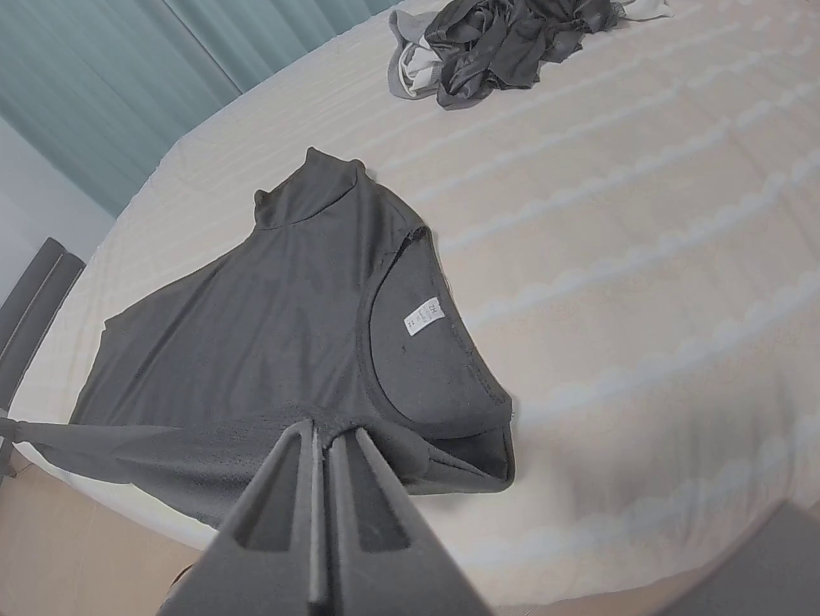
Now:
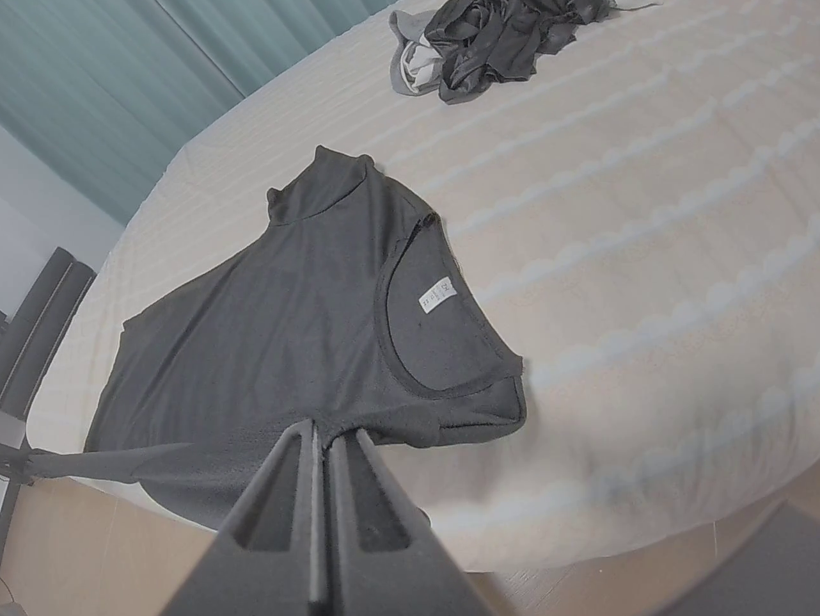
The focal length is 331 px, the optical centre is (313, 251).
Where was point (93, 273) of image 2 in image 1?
[82, 265]
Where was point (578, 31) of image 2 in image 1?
[585, 39]
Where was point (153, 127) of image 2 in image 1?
[148, 120]
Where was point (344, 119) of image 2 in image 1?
[338, 120]
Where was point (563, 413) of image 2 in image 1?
[551, 455]
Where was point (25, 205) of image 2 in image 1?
[17, 193]
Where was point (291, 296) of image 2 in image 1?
[272, 306]
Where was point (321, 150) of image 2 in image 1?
[312, 152]
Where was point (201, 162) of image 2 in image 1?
[194, 158]
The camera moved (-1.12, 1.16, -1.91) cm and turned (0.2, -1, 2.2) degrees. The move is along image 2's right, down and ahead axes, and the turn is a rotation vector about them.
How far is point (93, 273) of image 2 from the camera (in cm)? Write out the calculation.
Match in image 1: (82, 265)
Lens distortion: too large to triangulate
Depth by eye ≈ 223.6 cm
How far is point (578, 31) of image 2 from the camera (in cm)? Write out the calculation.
Match in image 1: (585, 39)
Lens distortion: too large to triangulate
Depth by eye ≈ 34.8 cm
